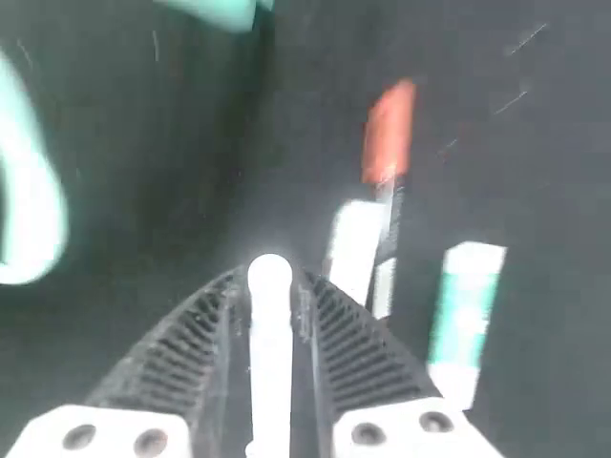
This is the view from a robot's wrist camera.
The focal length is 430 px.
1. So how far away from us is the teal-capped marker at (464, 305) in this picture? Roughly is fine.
9in.
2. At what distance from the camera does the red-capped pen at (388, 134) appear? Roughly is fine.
9in.
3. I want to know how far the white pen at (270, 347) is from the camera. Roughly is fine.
5in.
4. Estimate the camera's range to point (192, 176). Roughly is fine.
8in.
